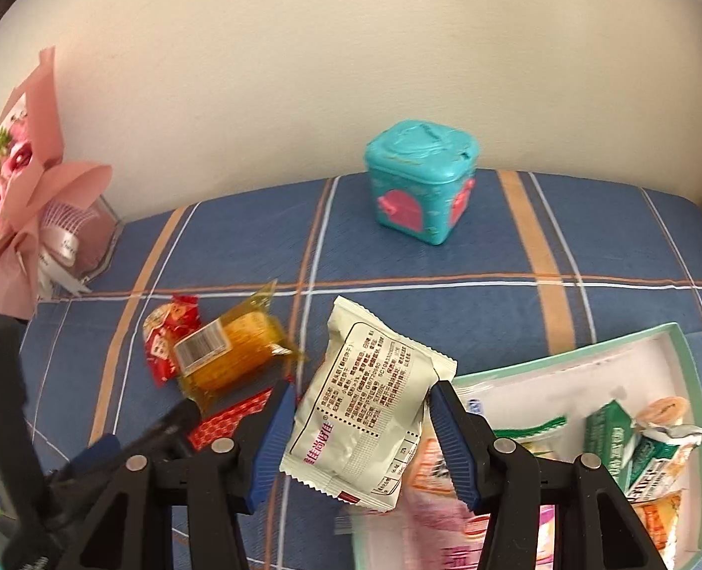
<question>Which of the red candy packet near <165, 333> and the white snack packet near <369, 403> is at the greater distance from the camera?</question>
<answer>The red candy packet</answer>
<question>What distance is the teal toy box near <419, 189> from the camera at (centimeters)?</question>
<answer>21.8 centimeters</answer>
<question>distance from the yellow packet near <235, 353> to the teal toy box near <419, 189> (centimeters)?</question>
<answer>17.8 centimeters</answer>
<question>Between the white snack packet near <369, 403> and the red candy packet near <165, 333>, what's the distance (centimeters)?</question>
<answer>19.2 centimeters</answer>
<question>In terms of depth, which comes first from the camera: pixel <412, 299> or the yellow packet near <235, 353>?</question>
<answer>The yellow packet near <235, 353></answer>
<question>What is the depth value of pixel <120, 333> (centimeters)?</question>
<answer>27.7 centimeters</answer>
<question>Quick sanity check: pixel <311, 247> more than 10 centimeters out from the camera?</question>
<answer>Yep</answer>
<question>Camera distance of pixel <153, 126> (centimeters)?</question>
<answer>32.1 centimeters</answer>
